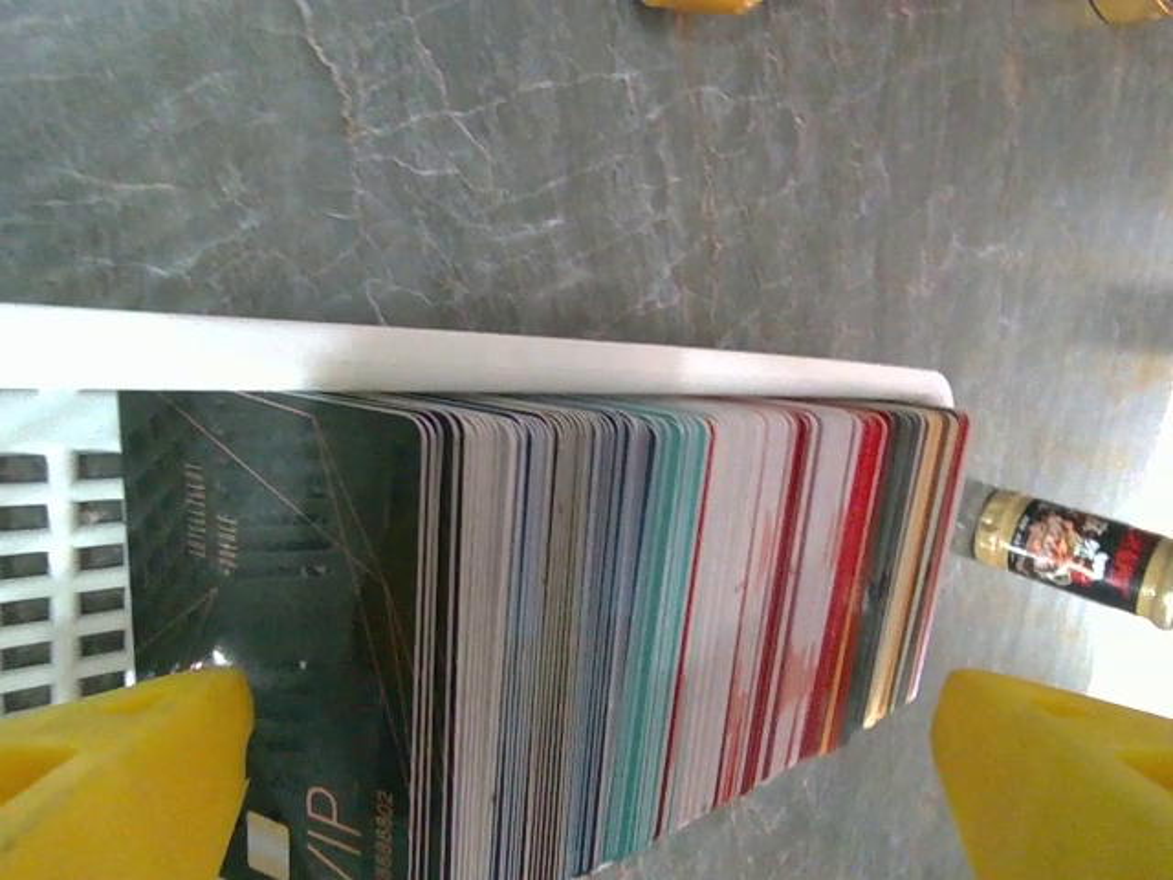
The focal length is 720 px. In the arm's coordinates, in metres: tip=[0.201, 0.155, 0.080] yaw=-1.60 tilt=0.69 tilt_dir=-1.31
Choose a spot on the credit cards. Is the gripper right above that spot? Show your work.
Credit cards: pixel (642, 624)
Where the gripper would land: (525, 648)
Offset right in the image ≈ 0.023 m
Offset up in the image ≈ -0.004 m
Image right, in the arm's axes = (cos(yaw), sin(yaw)) = (cos(-1.60), sin(-1.60)) = (-0.029, -1.000)
Image up, in the arm's axes = (-sin(yaw), cos(yaw)) = (1.000, -0.029)
Move = offset right · image right + offset up · image up = 0.023 · (-0.029, -1.000) + (-0.004) · (1.000, -0.029) = (-0.005, -0.023) m
New position = tip + move = (0.201, 0.155) + (-0.005, -0.023) = (0.196, 0.132) m
Distance to move = √((-0.005)² + (-0.023)²) = 0.024 m
Lined up (within 0.02 m)? 0.024 ≥ 0.02, so no
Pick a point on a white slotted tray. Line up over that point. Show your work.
White slotted tray: pixel (459, 349)
Where the gripper would land: (525, 648)
Offset right in the image ≈ -0.003 m
Offset up in the image ≈ 0.044 m
Image right, in the arm's axes = (cos(yaw), sin(yaw)) = (cos(-1.60), sin(-1.60)) = (-0.029, -1.000)
Image up, in the arm's axes = (-sin(yaw), cos(yaw)) = (1.000, -0.029)
Move = offset right · image right + offset up · image up = -0.003 · (-0.029, -1.000) + 0.044 · (1.000, -0.029) = (0.044, 0.002) m
New position = tip + move = (0.201, 0.155) + (0.044, 0.002) = (0.245, 0.157) m
Distance to move = √(0.044² + 0.002²) = 0.044 m
Lined up before moving (within 0.02 m)? 0.044 ≥ 0.02, so no
